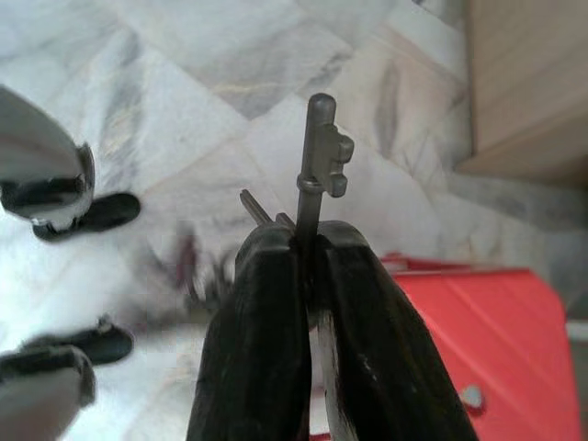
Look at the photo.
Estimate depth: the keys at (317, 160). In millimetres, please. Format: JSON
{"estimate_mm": 82}
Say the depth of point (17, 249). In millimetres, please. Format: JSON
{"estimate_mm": 682}
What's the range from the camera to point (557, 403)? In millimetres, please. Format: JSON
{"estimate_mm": 389}
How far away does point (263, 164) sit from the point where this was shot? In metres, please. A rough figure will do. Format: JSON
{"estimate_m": 0.81}
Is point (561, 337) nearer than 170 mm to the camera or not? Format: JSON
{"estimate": false}
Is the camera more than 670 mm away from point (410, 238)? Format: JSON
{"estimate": true}
